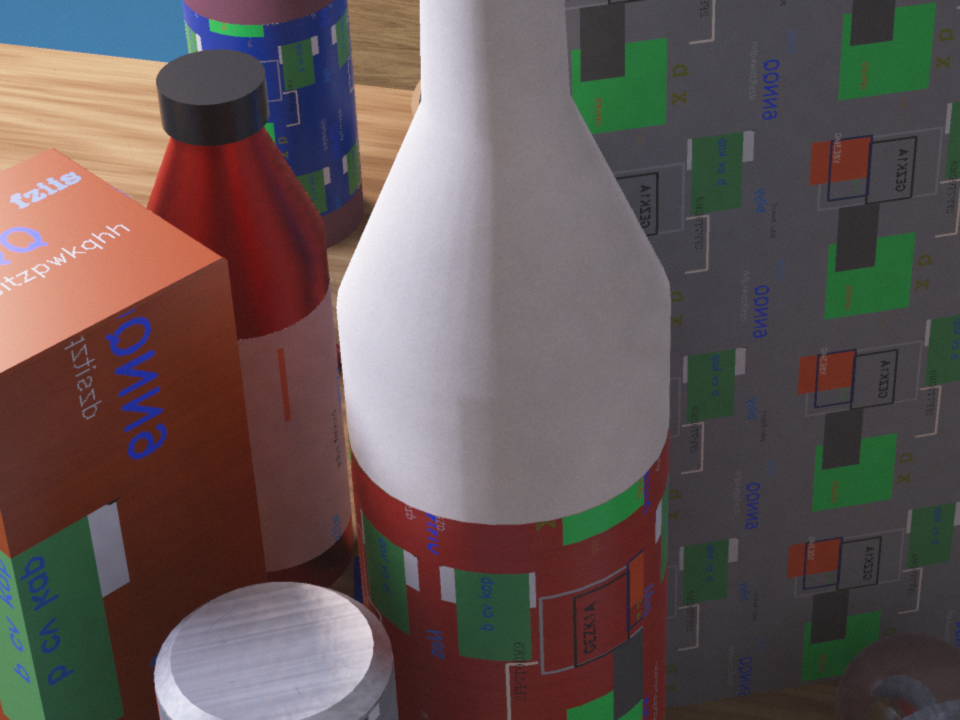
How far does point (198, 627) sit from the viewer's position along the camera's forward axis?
523 millimetres

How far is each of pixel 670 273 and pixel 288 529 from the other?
6.89 inches

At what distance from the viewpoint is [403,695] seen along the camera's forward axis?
22.53 inches

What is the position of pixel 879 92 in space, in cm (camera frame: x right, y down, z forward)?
(9.7, -6.5, 56.7)

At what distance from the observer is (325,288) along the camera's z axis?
0.676m

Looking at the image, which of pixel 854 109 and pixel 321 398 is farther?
pixel 321 398

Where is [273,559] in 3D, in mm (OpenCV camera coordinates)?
(-63, 61, 711)

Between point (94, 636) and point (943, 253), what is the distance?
23.5cm

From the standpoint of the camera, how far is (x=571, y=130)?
496 millimetres

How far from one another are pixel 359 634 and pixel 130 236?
106 millimetres

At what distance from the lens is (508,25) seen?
0.473m

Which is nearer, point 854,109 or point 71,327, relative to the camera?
point 71,327

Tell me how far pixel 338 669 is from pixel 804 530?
0.185 meters

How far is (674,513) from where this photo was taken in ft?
2.086

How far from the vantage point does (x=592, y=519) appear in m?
0.528

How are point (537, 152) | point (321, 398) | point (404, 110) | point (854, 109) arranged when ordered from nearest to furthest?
point (537, 152) → point (854, 109) → point (321, 398) → point (404, 110)

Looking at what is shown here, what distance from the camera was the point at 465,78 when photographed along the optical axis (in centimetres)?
48.0

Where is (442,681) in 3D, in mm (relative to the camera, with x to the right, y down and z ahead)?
(-9, 77, 558)

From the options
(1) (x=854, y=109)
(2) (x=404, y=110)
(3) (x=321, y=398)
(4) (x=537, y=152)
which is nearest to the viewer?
(4) (x=537, y=152)

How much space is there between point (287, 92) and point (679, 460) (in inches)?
10.64

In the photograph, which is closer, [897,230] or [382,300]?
[382,300]

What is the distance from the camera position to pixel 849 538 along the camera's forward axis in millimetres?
655
